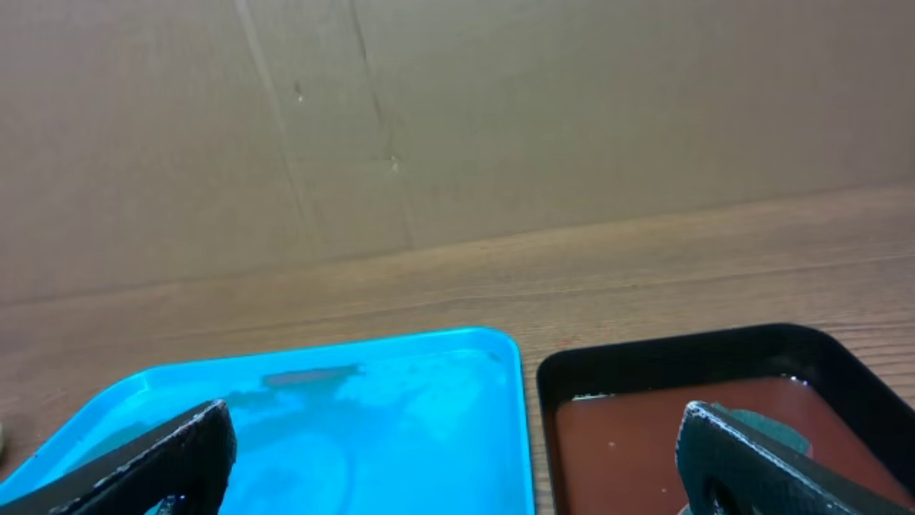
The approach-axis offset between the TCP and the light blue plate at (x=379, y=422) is 20.1 centimetres.
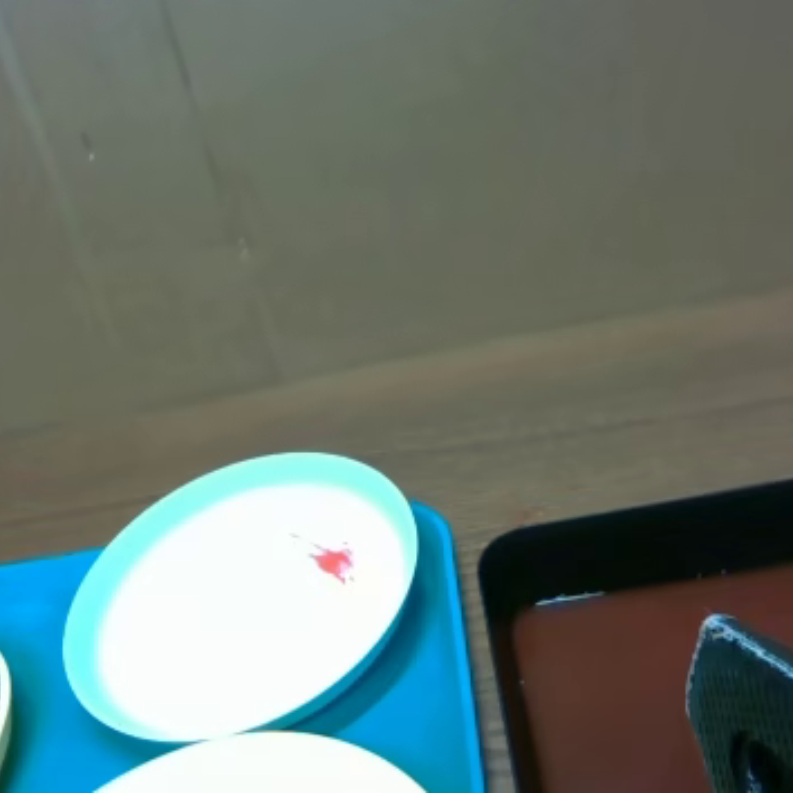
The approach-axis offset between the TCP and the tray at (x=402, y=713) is 14.9 centimetres.
